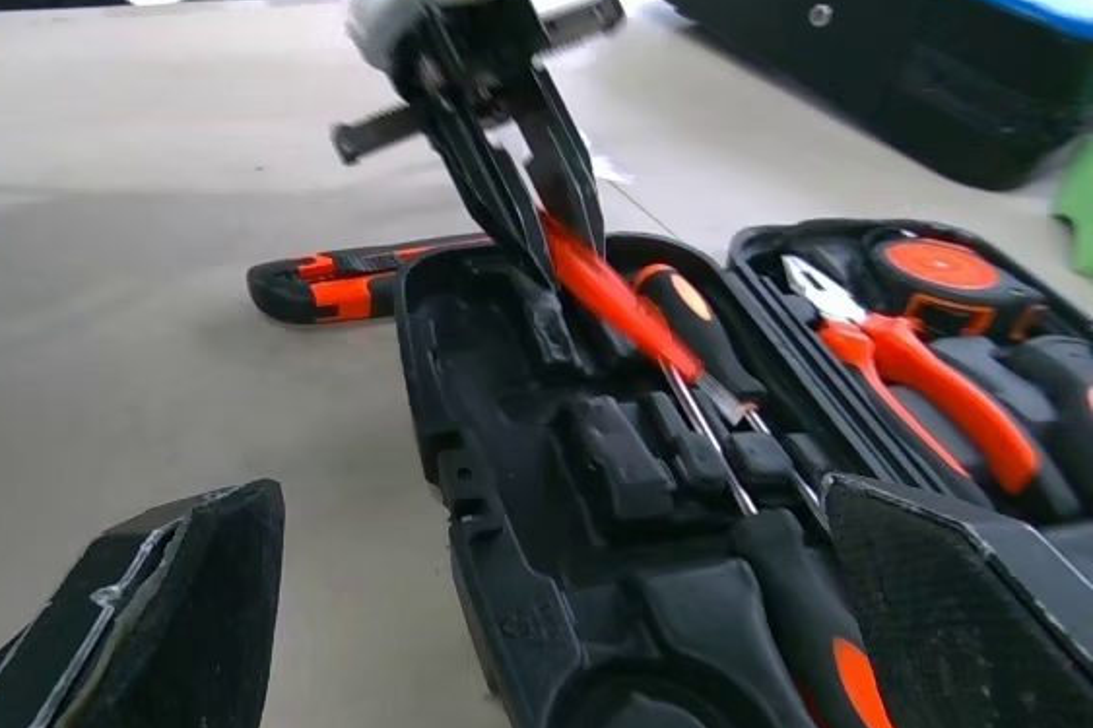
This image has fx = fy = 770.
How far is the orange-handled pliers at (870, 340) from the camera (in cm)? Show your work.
Actual size ~ 12.6 cm
Endpoints: (782, 257), (1028, 487)
Apparent size = sqrt((1028 - 782)**2 + (487 - 257)**2) = 337 px
Distance = focal length * actual size / apparent size = 770 * 12.6 / 337 = 28.8 cm
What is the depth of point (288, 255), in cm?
33.6
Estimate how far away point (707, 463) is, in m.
0.246
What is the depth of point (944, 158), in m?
0.443
